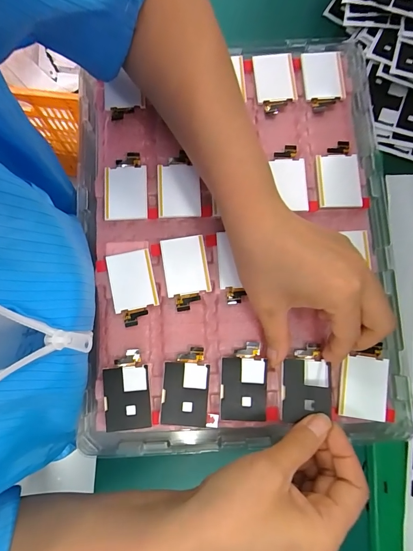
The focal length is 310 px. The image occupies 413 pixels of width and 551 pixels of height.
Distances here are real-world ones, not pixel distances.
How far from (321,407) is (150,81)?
0.845 feet

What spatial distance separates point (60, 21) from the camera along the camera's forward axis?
0.589ft

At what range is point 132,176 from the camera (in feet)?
0.882

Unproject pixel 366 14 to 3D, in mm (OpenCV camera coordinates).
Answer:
(188, -305, 405)

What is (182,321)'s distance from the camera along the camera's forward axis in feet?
0.815

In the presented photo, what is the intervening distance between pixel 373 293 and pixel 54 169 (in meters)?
0.242

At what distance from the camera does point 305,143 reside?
11.46 inches

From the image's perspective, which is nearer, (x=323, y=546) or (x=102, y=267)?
(x=323, y=546)

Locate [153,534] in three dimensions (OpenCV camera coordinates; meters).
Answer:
(-0.033, 0.162, 0.182)

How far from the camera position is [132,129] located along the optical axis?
28.7 cm

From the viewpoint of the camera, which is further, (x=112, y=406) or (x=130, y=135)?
(x=130, y=135)

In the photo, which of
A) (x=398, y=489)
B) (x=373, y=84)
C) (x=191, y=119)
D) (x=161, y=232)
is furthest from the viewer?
(x=373, y=84)

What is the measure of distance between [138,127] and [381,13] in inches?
13.14

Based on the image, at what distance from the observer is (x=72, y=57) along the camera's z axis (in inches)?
9.25

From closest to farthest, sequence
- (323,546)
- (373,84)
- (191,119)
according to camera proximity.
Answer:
1. (323,546)
2. (191,119)
3. (373,84)

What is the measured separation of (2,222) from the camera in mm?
157

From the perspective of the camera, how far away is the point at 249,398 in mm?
232

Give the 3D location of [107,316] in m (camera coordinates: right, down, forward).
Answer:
(-0.079, 0.034, 0.248)

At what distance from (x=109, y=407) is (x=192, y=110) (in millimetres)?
215

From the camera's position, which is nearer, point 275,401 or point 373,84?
point 275,401

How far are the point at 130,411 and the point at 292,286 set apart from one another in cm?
15.0

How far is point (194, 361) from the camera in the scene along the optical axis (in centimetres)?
23.9

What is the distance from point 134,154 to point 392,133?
31.5 cm
